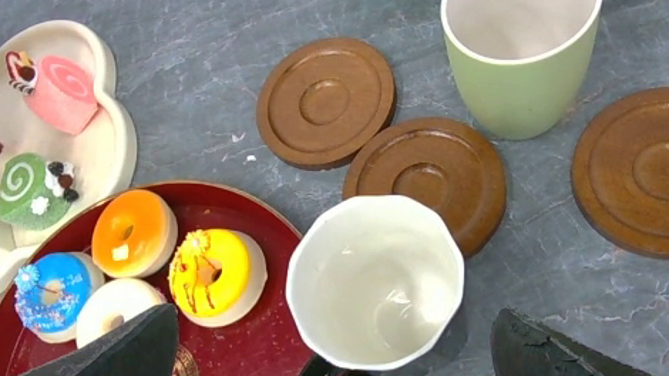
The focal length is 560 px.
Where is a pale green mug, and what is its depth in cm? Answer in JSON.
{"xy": [520, 9], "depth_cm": 33.8}
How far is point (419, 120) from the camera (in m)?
0.390
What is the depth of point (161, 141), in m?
0.469
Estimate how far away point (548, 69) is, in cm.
28.7
